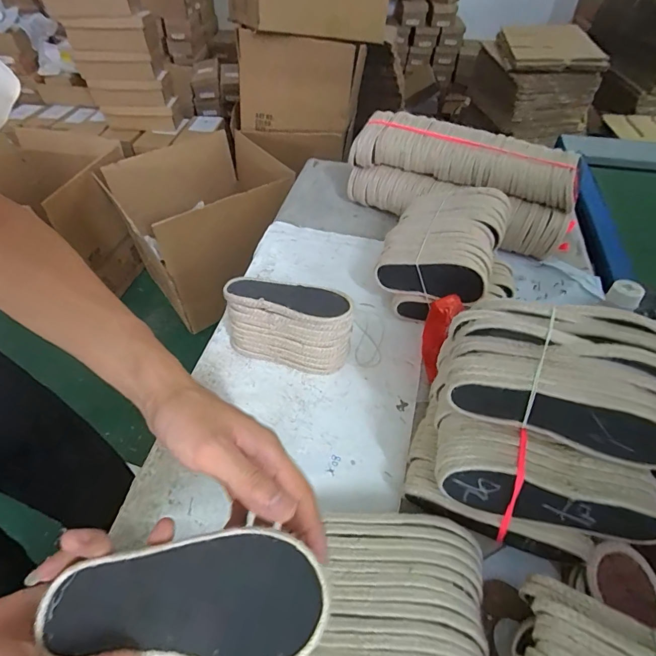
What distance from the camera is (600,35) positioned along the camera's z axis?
1309 millimetres

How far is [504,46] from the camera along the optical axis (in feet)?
4.034

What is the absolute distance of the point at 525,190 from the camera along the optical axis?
0.690 m

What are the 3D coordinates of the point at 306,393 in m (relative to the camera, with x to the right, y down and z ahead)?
(-0.030, 0.089, 0.547)

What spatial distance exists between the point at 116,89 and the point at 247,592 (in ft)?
5.461

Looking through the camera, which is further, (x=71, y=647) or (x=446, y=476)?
(x=446, y=476)

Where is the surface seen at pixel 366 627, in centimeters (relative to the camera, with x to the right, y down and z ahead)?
(3.2, 24.7, 33.2)

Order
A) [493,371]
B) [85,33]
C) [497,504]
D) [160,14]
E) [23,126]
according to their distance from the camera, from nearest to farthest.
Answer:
[493,371] < [497,504] < [85,33] < [23,126] < [160,14]

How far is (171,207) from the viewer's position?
4.724 ft

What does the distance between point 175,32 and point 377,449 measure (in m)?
2.213

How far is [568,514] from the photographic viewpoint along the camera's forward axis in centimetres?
34.4

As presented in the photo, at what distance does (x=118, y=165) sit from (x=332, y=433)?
4.221ft

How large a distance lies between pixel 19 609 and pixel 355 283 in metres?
0.550

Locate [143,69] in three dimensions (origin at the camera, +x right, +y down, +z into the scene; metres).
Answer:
(-0.618, -0.863, 1.343)

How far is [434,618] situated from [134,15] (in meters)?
1.652

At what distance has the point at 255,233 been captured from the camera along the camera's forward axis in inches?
42.78

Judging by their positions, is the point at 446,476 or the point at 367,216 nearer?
the point at 446,476

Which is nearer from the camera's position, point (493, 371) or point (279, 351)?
point (493, 371)

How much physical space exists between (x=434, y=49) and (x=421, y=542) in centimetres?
223.0

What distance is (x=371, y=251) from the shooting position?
2.377ft

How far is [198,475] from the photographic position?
0.478 m

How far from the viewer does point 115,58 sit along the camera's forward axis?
1334mm

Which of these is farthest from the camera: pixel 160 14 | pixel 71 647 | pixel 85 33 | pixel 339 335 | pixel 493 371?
pixel 160 14
